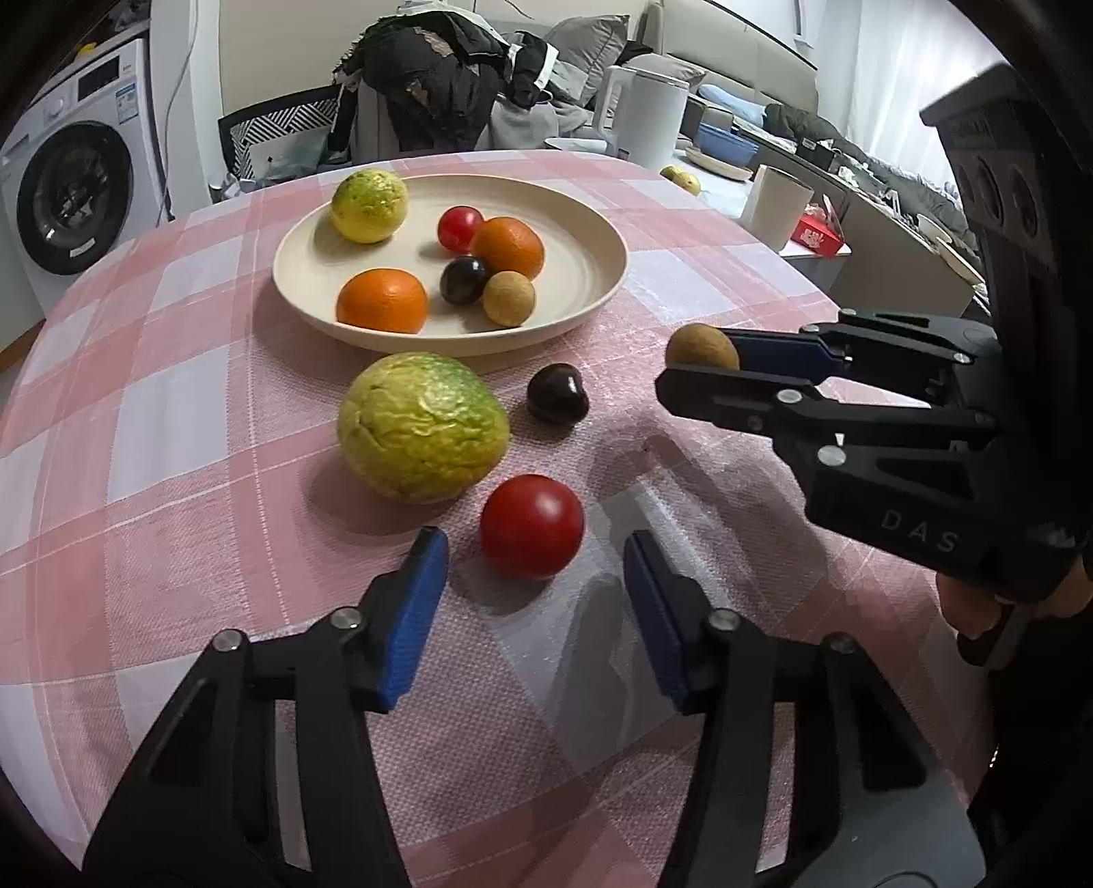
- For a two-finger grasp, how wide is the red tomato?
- Approx. 1.2 in.
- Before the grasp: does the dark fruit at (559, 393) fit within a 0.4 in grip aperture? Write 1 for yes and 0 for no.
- 0
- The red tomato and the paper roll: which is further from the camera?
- The paper roll.
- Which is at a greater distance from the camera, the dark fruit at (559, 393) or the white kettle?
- The white kettle.
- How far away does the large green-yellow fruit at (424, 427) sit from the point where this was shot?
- Approx. 4.3 in.
